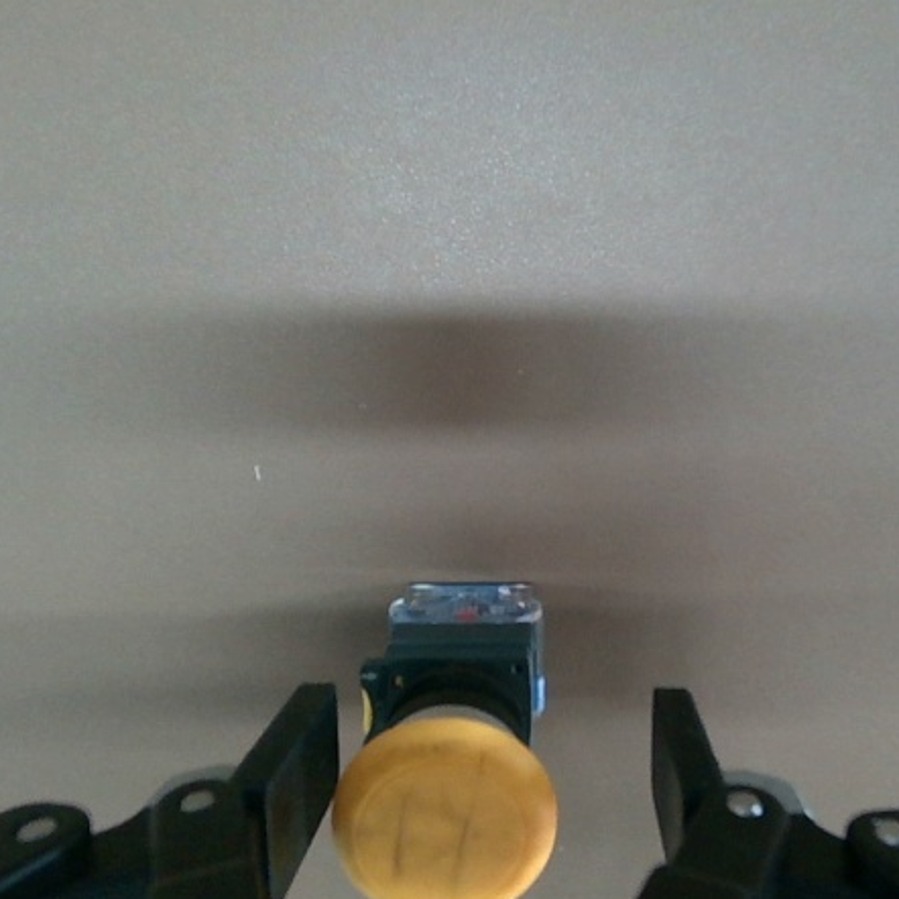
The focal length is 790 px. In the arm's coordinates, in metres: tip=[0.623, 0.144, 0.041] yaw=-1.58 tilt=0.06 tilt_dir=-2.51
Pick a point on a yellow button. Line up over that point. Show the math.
Yellow button: at (446, 804)
Where the gripper would land: (500, 727)
Error right in the image ≈ -0.009 m
Error up in the image ≈ 0.005 m (as if seen from straight overhead; perspective puts the point's pixel below the landing spot)
Image right, in the arm's axes = (cos(yaw), sin(yaw)) = (cos(-1.58), sin(-1.58)) = (-0.009, -1.000)
Image up, in the arm's axes = (-sin(yaw), cos(yaw)) = (1.000, -0.009)
Move = error right × image right + error up × image up = -0.009 × (-0.009, -1.000) + 0.005 × (1.000, -0.009) = (0.005, 0.009) m
Target = tip + move = (0.623, 0.144) + (0.005, 0.009) = (0.628, 0.153) m
Length of the move = √(0.005² + 0.009²) = 0.010 m
Lined up before moving (within 0.02 m)? 0.010 < 0.02, so yes
